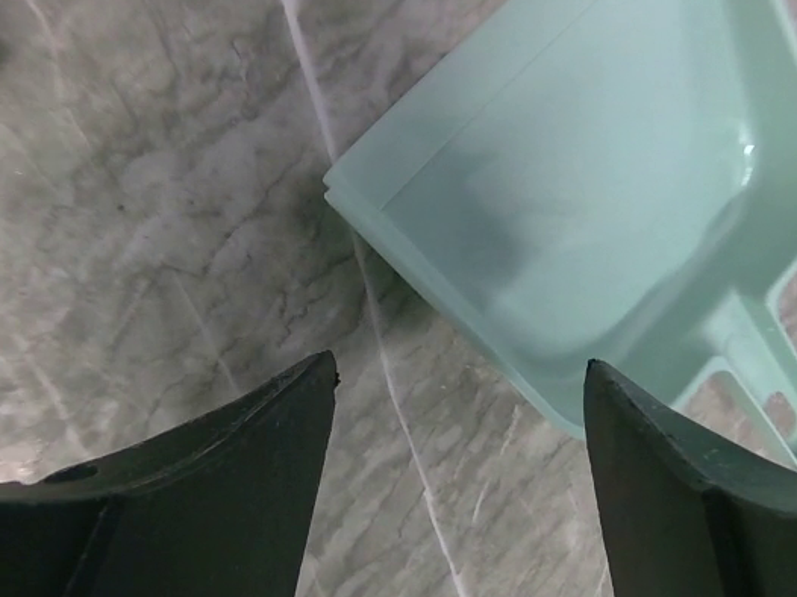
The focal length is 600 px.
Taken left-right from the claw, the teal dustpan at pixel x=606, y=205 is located 1.8 in right.
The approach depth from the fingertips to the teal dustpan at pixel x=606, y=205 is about 2.6 in.
